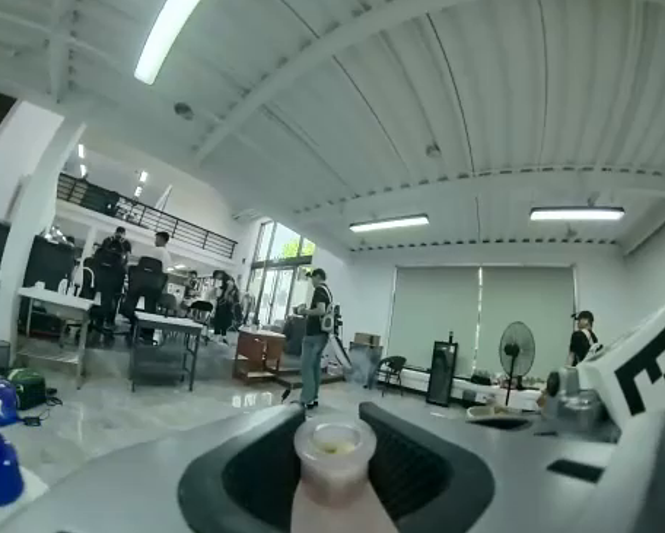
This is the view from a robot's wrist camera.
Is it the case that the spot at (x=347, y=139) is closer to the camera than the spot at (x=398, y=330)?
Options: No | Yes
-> Yes
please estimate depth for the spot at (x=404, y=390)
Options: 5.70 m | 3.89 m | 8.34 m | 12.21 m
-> 3.89 m
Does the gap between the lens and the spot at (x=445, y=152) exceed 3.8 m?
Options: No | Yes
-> No
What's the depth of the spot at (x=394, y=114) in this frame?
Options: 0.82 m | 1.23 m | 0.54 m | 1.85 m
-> 1.85 m
